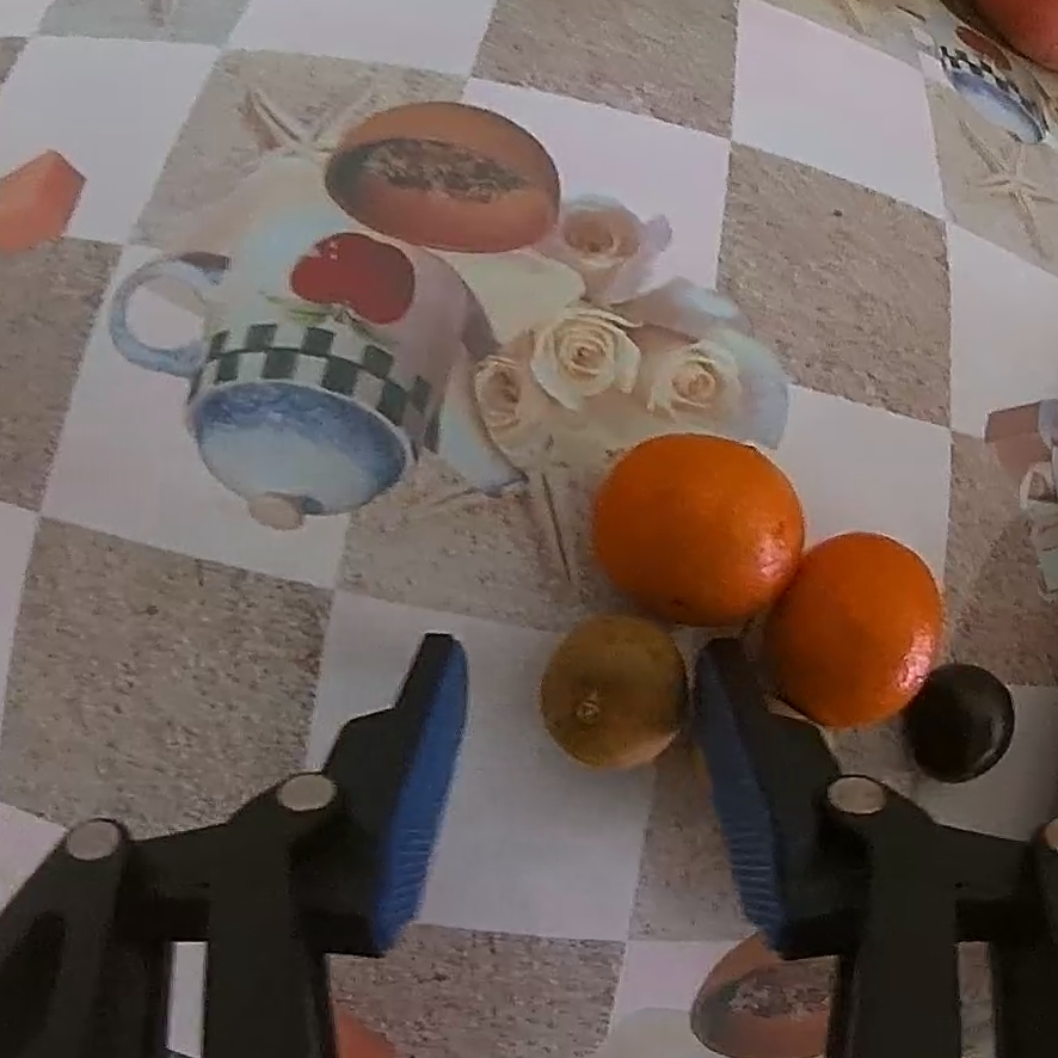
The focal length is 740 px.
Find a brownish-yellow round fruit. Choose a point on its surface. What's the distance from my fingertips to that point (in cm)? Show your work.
Where the fingertips would meet: at (571, 653), depth ~ 13.1 cm
Brownish-yellow round fruit: at (616, 675), depth ~ 11.4 cm
Forward = object depth - fingertip depth = 11.4 - 13.1 = -1.7 cm
Right of the fingertips ~ 0.7 cm
Down from the fingertips ~ -0.1 cm
Straight-line distance = sqrt(forward**2 + right**2 + down**2) = sqrt((-1.7)**2 + 0.7**2 + (-0.1)**2) = 1.8 cm
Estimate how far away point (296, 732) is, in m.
0.121
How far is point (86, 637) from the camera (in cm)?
11.6
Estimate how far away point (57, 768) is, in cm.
10.8
